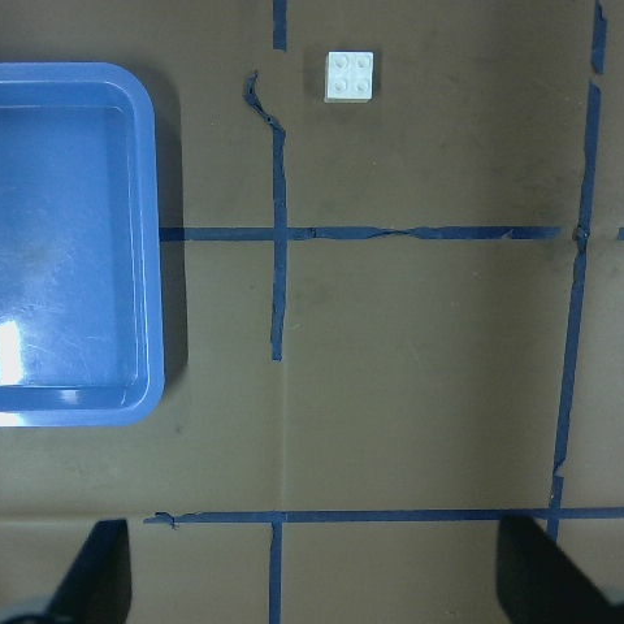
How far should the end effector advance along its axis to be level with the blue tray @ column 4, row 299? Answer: 32.0 centimetres
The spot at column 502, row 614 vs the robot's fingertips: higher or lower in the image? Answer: lower
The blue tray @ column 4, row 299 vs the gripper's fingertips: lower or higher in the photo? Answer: higher
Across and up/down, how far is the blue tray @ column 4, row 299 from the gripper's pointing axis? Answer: 21.8 centimetres left, 3.2 centimetres up
